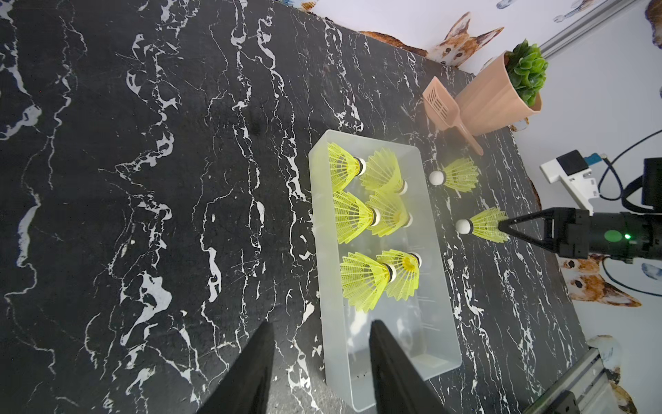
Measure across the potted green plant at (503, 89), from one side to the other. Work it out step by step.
Actual size ≈ 12.5 cm
Edge pixels: (489, 64), (521, 119)
Size in pixels = √((521 - 489)² + (119 - 64)²) = 64 px
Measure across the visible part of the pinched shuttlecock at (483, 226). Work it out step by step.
Actual size ≈ 5.0 cm
Edge pixels: (481, 237), (487, 209)
Size in pixels = √((487 - 481)² + (237 - 209)²) = 29 px
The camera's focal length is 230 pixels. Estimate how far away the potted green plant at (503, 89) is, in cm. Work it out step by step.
Distance = focal length · actual size / size in pixels = 230 · 12.5 / 64 = 44.9 cm
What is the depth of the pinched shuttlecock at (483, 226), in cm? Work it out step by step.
Distance = focal length · actual size / size in pixels = 230 · 5.0 / 29 = 39.7 cm
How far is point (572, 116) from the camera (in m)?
0.610
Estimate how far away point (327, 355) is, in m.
0.269
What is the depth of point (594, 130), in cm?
57.8
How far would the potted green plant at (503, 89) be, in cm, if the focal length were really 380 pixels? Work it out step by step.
Distance = focal length · actual size / size in pixels = 380 · 12.5 / 64 = 74.2 cm
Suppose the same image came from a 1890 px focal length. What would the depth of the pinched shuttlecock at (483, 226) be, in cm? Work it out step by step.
Distance = focal length · actual size / size in pixels = 1890 · 5.0 / 29 = 325.9 cm
